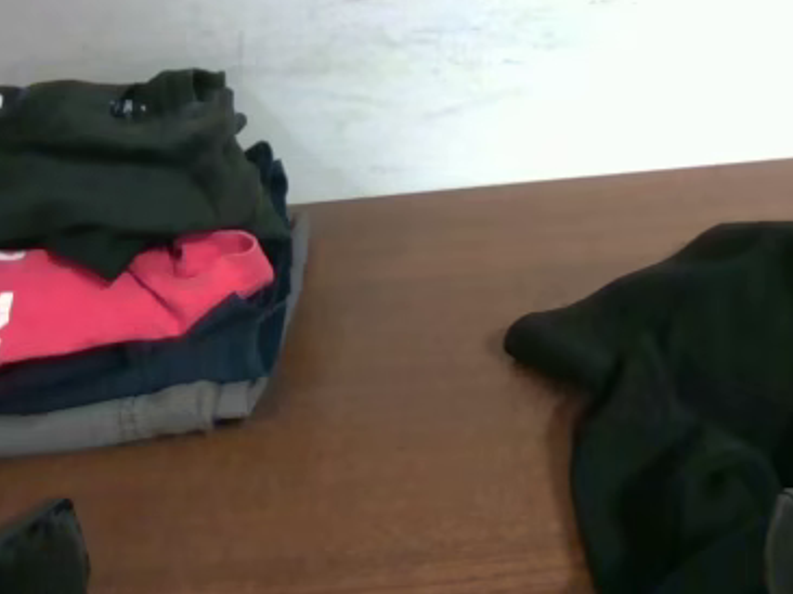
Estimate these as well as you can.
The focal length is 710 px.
Prompt: To get the black garment located at (x=109, y=172) out of the picture by the longest sideways route, do I slide it left or right?
Response: right

Prompt: Cutting the print down the middle and keeping only the left piece, would you still have most of the cloth located at (x=31, y=306)?
Response: yes

